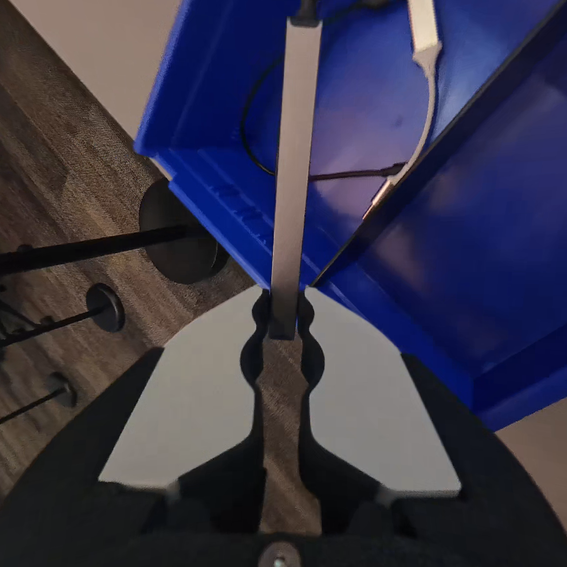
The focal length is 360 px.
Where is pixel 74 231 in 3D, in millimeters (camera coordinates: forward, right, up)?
(1711, -981, 230)

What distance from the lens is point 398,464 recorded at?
6.4 centimetres

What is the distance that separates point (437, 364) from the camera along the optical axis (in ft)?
0.834

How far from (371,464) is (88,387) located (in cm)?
236.3

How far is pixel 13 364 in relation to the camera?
242.1 cm

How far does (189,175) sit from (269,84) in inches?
3.76

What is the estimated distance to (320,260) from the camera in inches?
10.58

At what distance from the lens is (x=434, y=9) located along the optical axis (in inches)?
8.85

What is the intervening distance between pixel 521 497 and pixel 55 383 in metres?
2.609

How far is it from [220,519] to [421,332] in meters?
0.283

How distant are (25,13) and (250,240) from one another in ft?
1.281

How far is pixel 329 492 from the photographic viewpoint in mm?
68

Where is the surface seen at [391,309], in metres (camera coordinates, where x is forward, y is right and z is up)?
(0.275, 0.083, -0.022)

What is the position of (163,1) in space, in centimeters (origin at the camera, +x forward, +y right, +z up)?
(32.4, -10.0, 23.1)

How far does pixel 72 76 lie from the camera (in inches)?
57.02

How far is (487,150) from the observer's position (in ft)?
0.767

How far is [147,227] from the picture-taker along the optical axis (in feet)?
4.529
